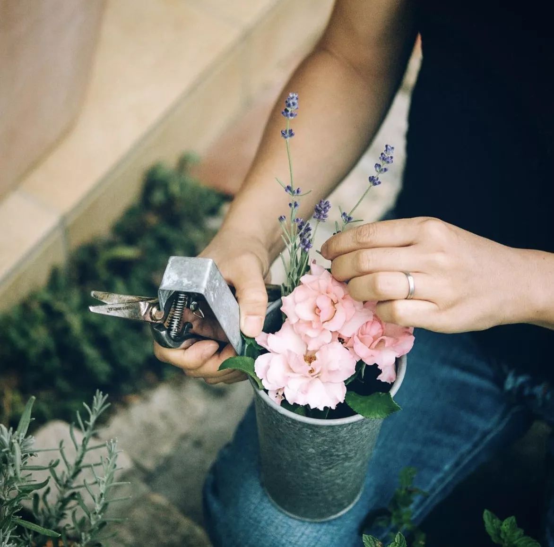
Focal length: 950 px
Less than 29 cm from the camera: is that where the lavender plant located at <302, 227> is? no
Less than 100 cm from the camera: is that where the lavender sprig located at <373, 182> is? yes
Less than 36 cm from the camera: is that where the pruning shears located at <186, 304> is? no
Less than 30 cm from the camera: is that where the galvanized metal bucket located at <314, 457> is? no
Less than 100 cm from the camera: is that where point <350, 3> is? yes
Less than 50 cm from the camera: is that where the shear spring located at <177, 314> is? no
